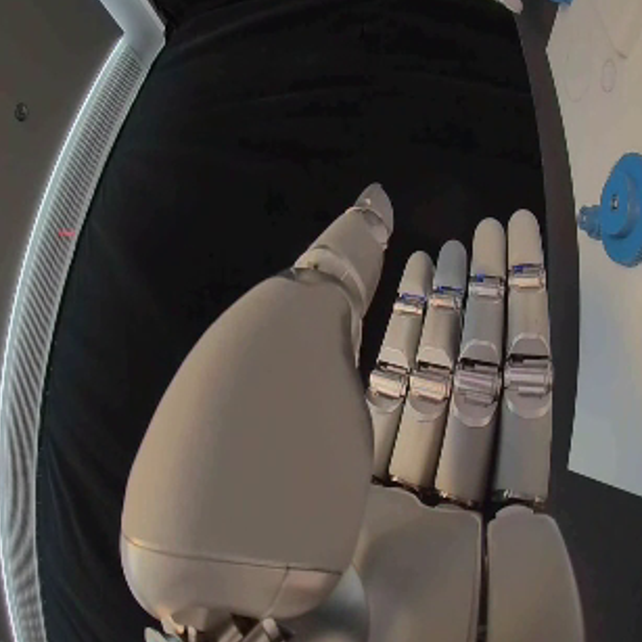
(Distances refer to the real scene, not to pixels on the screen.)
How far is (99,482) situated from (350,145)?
1.11 meters

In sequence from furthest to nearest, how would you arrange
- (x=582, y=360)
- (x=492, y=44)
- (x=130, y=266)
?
(x=130, y=266), (x=492, y=44), (x=582, y=360)

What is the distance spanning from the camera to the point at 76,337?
0.85 meters

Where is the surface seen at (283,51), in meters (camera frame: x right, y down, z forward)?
(-0.125, -0.678, 0.735)

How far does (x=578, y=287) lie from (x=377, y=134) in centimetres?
52.7

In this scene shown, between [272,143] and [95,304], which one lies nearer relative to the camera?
[272,143]

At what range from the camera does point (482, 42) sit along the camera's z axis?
53.8cm

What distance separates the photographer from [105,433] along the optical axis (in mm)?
738

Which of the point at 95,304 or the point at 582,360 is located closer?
the point at 582,360

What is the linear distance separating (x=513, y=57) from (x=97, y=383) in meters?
1.46

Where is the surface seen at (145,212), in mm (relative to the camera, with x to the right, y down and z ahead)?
(-582, -285, 811)

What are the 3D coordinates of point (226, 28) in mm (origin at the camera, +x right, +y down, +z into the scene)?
(-388, -936, 871)

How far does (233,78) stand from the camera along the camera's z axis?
0.79 m

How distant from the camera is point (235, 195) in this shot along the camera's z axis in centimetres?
69.0

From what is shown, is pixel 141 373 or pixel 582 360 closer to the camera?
pixel 582 360

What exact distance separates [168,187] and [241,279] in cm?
42.7

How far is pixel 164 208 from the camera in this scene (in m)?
0.78

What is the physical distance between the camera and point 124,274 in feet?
2.62

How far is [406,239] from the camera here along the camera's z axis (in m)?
0.53

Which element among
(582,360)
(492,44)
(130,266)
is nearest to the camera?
(582,360)

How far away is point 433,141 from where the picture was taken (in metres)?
0.54

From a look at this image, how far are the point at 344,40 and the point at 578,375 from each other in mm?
862

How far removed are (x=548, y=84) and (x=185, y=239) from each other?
32.27 inches
